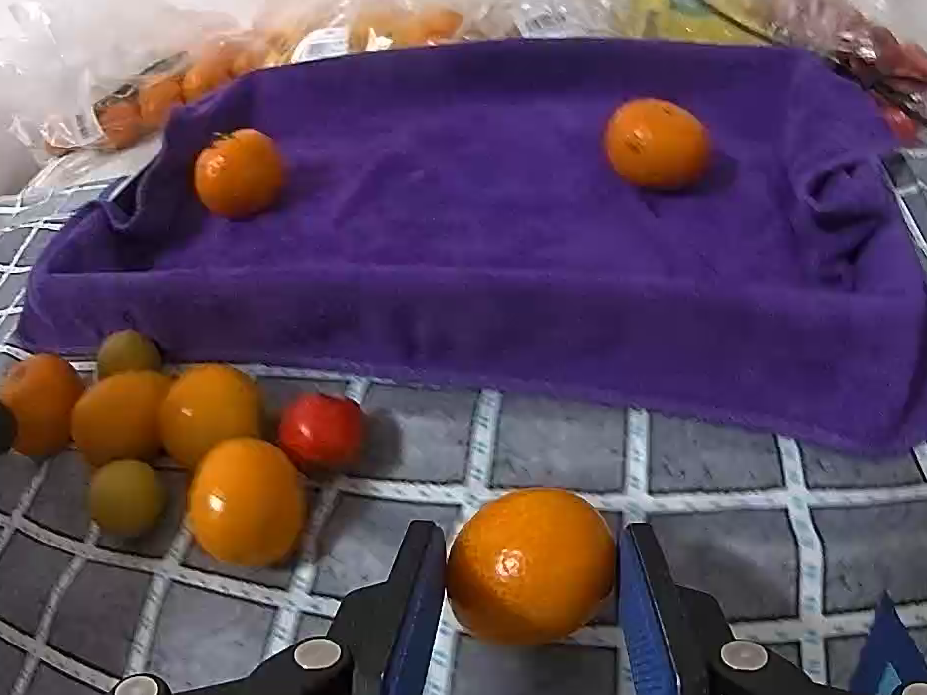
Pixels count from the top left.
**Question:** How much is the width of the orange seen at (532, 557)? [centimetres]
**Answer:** approximately 3.0 cm

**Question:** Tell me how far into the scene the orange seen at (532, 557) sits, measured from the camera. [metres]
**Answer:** approximately 0.101 m

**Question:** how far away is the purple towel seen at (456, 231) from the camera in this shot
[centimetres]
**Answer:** approximately 23.2 cm

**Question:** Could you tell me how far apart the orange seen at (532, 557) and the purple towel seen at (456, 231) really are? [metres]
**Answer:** approximately 0.161 m

